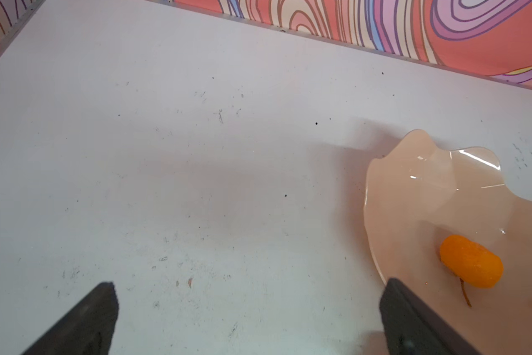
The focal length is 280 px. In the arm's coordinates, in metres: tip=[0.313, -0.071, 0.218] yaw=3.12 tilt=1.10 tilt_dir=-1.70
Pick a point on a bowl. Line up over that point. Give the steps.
Bowl: at (446, 189)
Where the gripper would land: (195, 336)
Gap right in the image ≈ 0.309 m
Gap up in the image ≈ 0.149 m
Image right, in the arm's axes = (cos(yaw), sin(yaw)) = (cos(3.12), sin(3.12)) = (-1.000, 0.022)
Image up, in the arm's axes = (-sin(yaw), cos(yaw)) = (-0.022, -1.000)
Move = gap right × image right + gap up × image up = 0.309 × (-1.000, 0.022) + 0.149 × (-0.022, -1.000) = (-0.312, -0.142) m
New position = tip + move = (0.313, -0.071) + (-0.312, -0.142) = (0.001, -0.213) m
Length of the move = √((-0.312)² + (-0.142)²) = 0.343 m
Already lined up (within 0.02 m)? 0.343 ≥ 0.02, so no
